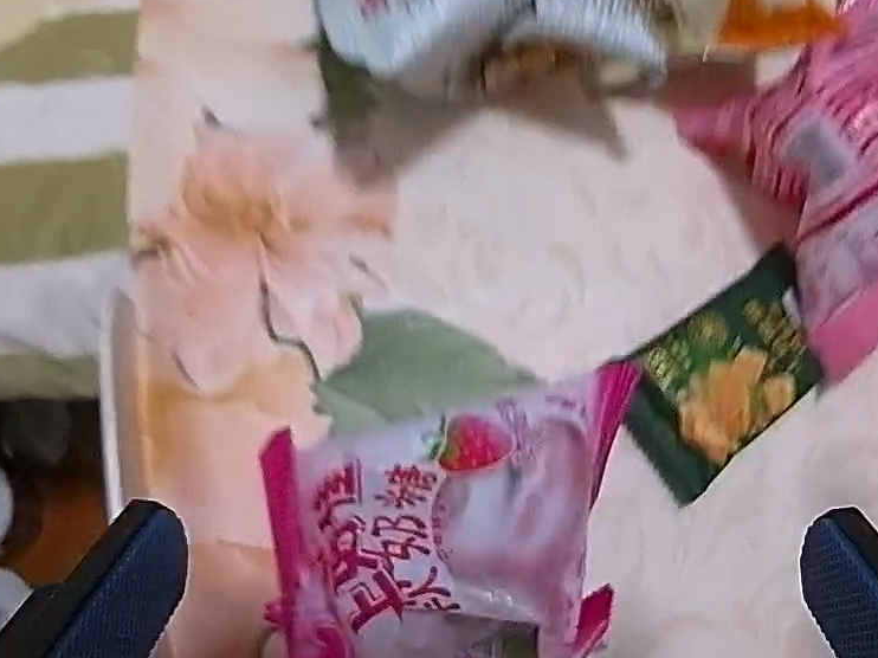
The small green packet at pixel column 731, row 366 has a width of 5 cm.
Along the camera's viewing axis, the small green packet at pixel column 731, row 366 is 24 cm out.
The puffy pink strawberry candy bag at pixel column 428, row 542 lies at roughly 16 cm from the camera.
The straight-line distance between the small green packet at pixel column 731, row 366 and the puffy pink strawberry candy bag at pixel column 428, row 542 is 13 cm.
